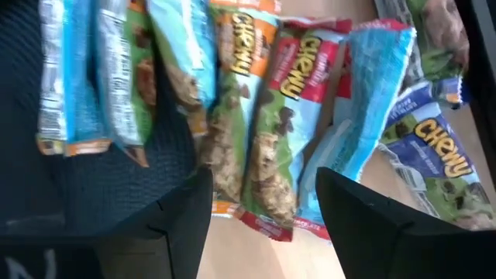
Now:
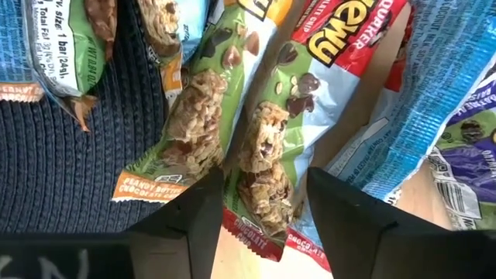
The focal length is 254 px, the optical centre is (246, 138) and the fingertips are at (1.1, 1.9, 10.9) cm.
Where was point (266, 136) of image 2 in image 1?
[265, 154]
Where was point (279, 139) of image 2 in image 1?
[274, 154]
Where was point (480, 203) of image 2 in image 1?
[425, 179]
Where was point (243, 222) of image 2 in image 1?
[261, 219]
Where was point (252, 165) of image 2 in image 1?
[259, 175]
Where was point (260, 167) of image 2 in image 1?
[265, 176]
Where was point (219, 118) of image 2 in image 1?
[232, 144]
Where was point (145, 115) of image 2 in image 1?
[178, 151]
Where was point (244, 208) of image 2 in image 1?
[260, 208]
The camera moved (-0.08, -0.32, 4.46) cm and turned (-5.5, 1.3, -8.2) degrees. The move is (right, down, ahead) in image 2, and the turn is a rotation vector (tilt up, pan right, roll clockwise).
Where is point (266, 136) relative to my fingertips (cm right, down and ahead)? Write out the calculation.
Match in image 1: (265, 154)
Lens distortion: small
With the camera's turn undone = (265, 154) rotated by (5.5, -1.3, 8.2) degrees = (258, 132)
Shift in x = 258 − 266 = -8 px, too small to triangulate
Depth by eye ≈ 9.2 cm
Right of the camera = (x − centre x) × depth / focal length = (266 − 246) × 9.2 / 254 = 0.7 cm
Down from the camera = (y − centre y) × depth / focal length = (136 − 138) × 9.2 / 254 = -0.1 cm
From the fingertips = (right, down, depth) − fingertips = (0.7, -0.1, 9.2) − (1.1, 1.9, 10.9) = (-0.4, -2.0, -1.7) cm
If I closed now, would that point be between the fingertips? no
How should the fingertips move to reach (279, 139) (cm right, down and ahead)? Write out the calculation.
Match in image 1: (274, 154)
Lens distortion: small, but the parallax is too slight for a reliable depth
Depth by eye ≈ 9.2 cm
Right of the camera = (x − centre x) × depth / focal length = (279 − 246) × 9.2 / 254 = 1.2 cm
Down from the camera = (y − centre y) × depth / focal length = (139 − 138) × 9.2 / 254 = 0.0 cm
From the fingertips = (right, down, depth) − fingertips = (1.2, 0.0, 9.2) − (1.1, 1.9, 10.9) = (0.1, -1.9, -1.7) cm
If I closed now, would that point be between the fingertips? no
